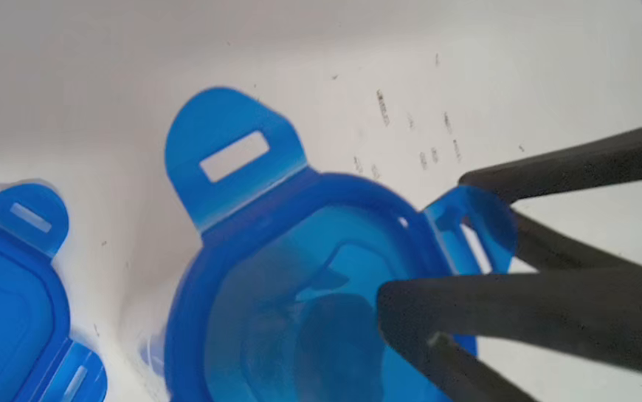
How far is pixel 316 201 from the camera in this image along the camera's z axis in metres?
0.126

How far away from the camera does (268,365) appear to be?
0.380 feet

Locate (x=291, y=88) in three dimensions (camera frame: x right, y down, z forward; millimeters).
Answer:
(-19, -62, 308)

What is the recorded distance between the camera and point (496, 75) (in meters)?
0.405

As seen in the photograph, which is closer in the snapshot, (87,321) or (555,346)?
(555,346)

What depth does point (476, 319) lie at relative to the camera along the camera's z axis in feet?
0.363

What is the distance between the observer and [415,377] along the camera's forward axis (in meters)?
0.134

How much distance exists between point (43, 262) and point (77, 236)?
0.021 meters

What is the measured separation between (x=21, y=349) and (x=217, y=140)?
154 millimetres

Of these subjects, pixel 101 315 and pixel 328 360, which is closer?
pixel 328 360

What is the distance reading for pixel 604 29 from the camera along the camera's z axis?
478 mm

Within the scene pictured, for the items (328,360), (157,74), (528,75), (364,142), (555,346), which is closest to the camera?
(555,346)

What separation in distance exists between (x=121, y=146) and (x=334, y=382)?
0.176 m

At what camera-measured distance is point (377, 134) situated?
0.335m

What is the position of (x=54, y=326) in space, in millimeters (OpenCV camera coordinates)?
(-120, 54, 205)

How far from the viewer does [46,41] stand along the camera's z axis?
23.7 centimetres

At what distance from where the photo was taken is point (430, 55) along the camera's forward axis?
0.374 meters

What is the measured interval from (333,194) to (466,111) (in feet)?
0.904

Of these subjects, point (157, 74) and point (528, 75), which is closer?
point (157, 74)

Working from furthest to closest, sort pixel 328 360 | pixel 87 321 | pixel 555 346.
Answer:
pixel 87 321 → pixel 328 360 → pixel 555 346

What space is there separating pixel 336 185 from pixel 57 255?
160 millimetres

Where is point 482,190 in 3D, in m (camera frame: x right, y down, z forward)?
(0.047, -0.002, 0.159)

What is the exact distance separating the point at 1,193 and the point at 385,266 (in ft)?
0.590
